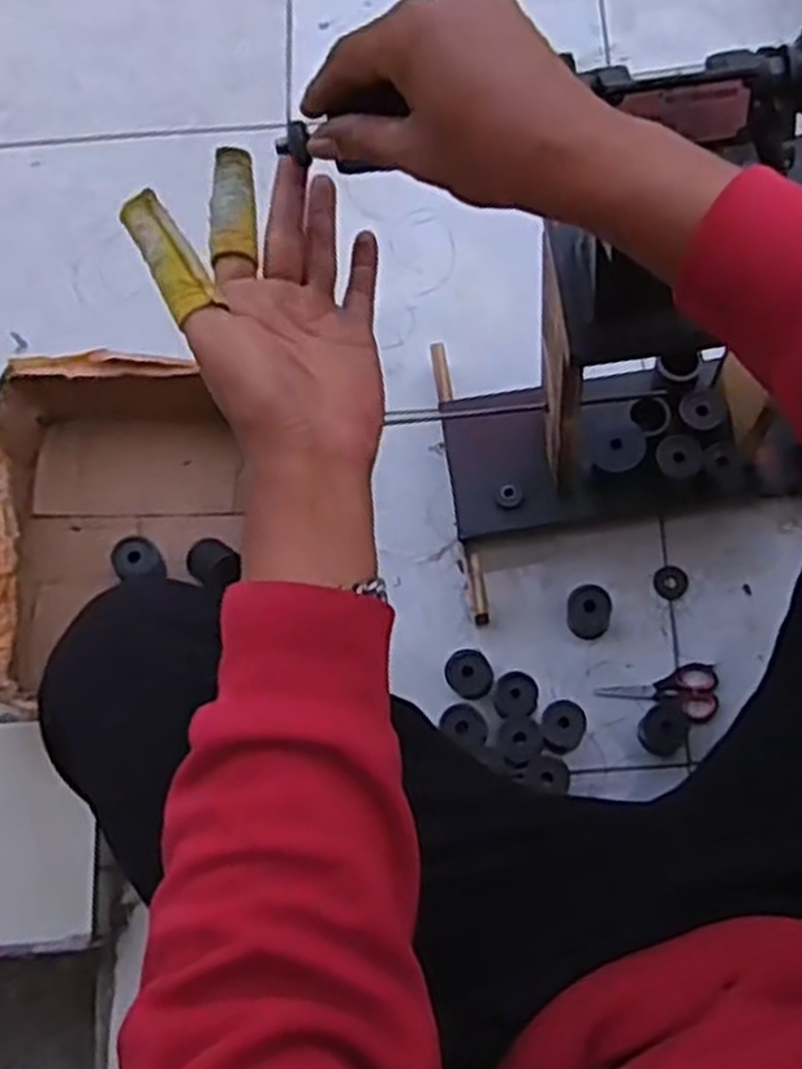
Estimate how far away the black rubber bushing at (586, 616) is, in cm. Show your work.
Edges: (589, 584), (589, 641)
Physical span ~ 5.8 cm
Span in pixels = 641 - 584 = 57 px
Focal length ~ 940 px
Depth = focal length * physical span / span in pixels = 940 * 5.8 / 57 = 95.6 cm
